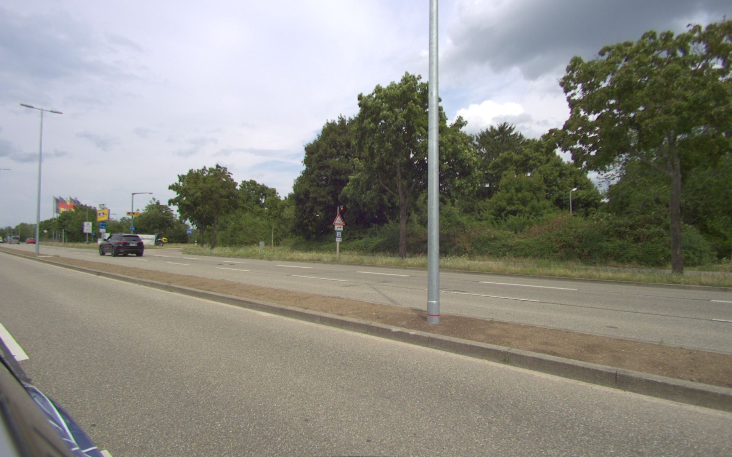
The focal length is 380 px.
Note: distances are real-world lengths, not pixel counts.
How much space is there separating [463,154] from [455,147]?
541 mm

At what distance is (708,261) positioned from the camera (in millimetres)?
17473

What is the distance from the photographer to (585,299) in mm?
9228

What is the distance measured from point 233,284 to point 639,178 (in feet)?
78.8

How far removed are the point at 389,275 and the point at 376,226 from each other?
22767 millimetres

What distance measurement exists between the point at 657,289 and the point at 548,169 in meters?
29.7

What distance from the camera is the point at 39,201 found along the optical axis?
27.0 m

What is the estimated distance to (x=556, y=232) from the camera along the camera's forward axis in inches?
871

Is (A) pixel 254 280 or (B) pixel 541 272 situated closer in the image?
(A) pixel 254 280

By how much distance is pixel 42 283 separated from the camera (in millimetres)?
12862

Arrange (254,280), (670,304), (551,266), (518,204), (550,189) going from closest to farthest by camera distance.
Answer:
(670,304)
(254,280)
(551,266)
(518,204)
(550,189)

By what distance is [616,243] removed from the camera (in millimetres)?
20136

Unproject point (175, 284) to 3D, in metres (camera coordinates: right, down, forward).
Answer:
(-5.04, 1.53, 10.39)

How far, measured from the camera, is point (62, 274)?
15662 millimetres

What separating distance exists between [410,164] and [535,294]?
1301 centimetres

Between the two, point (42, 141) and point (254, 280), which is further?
point (42, 141)

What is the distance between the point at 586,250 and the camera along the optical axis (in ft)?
67.1

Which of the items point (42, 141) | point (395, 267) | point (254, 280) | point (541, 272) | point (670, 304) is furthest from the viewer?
point (42, 141)

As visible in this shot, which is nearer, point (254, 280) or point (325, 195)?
point (254, 280)

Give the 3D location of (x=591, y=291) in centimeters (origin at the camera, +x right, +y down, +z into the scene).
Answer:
(678, 182, 1115)

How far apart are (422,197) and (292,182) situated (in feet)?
48.2

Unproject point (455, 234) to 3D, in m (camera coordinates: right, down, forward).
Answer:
(6.60, 0.51, 26.45)

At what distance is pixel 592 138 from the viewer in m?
15.8
